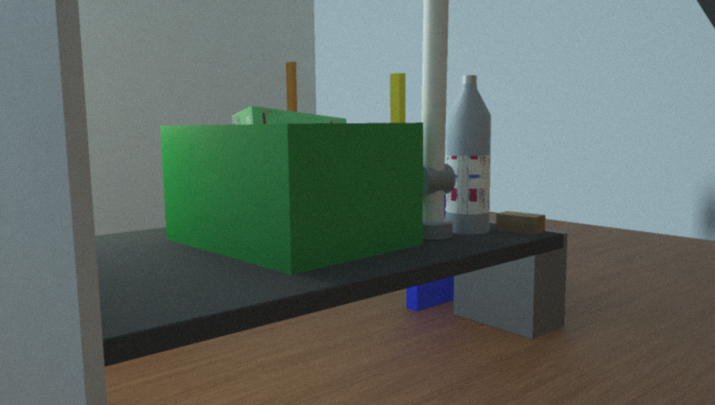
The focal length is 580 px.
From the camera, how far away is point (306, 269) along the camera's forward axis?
877 millimetres

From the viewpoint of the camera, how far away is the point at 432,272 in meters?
0.92

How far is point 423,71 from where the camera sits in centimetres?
107.4

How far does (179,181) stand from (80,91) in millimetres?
533

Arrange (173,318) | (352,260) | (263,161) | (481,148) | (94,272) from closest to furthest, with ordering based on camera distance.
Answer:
1. (94,272)
2. (173,318)
3. (263,161)
4. (352,260)
5. (481,148)

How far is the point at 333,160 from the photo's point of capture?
0.90 m

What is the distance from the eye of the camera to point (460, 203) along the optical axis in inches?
45.37

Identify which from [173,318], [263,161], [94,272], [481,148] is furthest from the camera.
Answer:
[481,148]

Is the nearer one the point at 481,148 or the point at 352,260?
the point at 352,260

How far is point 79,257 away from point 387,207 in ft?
1.74

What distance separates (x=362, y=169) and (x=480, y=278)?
2086mm

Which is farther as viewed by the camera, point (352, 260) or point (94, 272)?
point (352, 260)

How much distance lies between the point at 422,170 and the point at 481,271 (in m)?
1.95

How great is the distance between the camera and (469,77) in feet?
3.75

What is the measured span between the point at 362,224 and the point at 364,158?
0.11 meters

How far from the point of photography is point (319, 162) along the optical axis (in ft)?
2.87

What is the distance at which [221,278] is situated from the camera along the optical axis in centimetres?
84.4

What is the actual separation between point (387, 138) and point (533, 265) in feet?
6.14

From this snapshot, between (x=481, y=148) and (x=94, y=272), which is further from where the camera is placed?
(x=481, y=148)

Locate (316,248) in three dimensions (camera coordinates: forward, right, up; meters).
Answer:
(0.887, -0.062, -0.070)

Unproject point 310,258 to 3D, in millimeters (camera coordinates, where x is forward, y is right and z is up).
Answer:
(881, -71, -85)

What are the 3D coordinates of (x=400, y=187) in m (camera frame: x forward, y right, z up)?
(1.008, 0.075, 0.025)

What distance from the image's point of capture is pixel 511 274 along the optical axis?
9.002 feet
